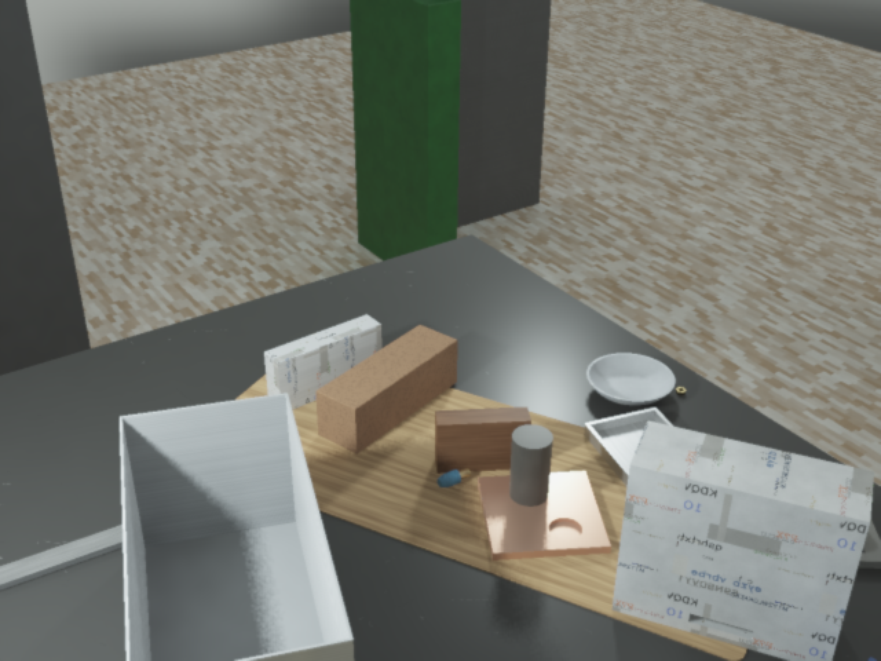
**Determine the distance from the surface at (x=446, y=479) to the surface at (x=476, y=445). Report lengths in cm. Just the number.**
5

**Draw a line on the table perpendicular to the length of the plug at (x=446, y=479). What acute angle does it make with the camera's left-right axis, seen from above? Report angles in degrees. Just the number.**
58

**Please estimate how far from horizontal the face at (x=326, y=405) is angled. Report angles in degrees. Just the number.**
89

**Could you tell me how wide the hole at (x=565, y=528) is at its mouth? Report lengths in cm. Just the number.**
3

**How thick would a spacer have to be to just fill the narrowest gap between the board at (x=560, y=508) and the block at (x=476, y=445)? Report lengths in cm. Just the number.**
2

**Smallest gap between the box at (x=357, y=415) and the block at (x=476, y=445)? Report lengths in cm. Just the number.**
7

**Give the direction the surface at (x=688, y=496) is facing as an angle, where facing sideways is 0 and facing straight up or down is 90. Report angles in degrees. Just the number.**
0

